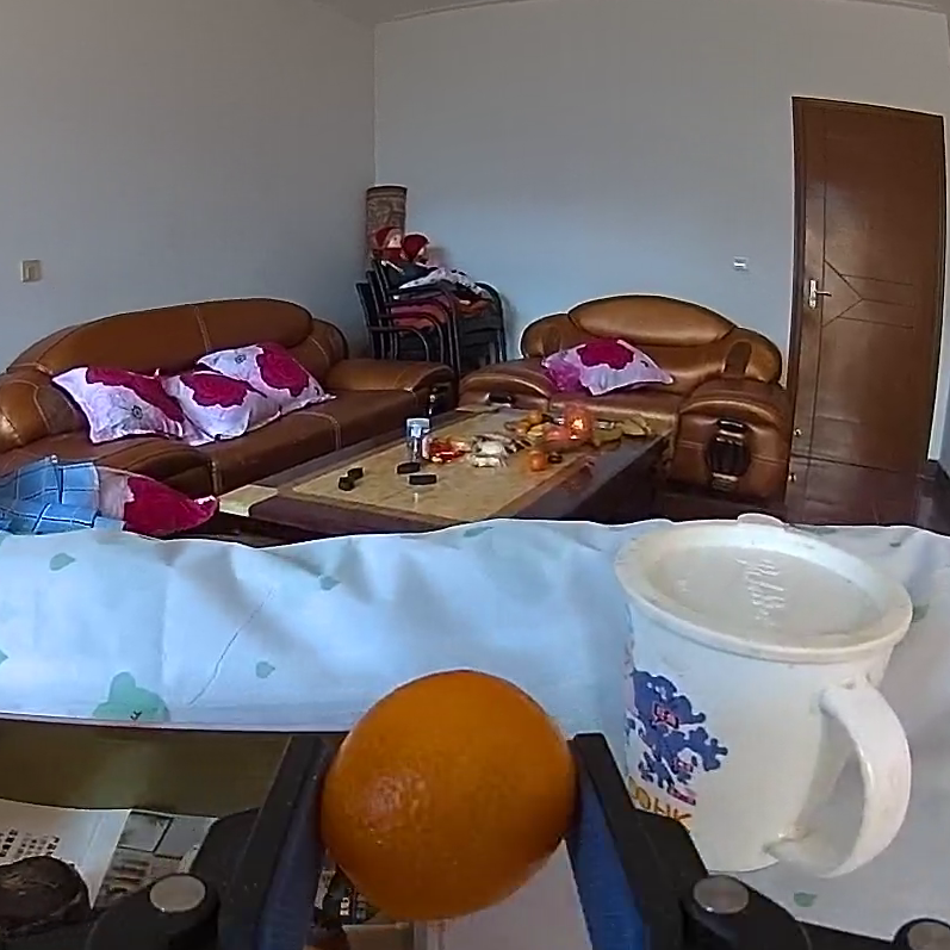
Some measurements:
**How wide is the orange at [448, 789] from the gripper's point of view? Use a full sentence.**
A grasp on the orange at [448, 789] requires a jaw opening of about 0.038 m.

**Find the real distance, not the image one, between the white mug at [767, 634] and the orange at [448, 789]. Use a full sentence.**
The orange at [448, 789] lies at a distance from the white mug at [767, 634] of about 0.126 m.

